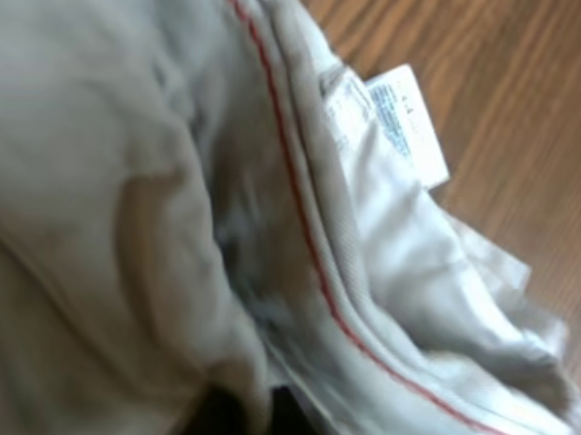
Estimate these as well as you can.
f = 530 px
### What forward distance along the approach axis separates the fingertips from the small white tag seen at x=395, y=93 (inches)? Digits only.
3.7

### How far above or below the gripper's pointing line does the small white tag seen at x=395, y=93 sit in the in-hand camera (inches)? Digits only. Count down as positive.
-1.4

### In order to align with the small white tag seen at x=395, y=93, should the arm translate left or right?
right

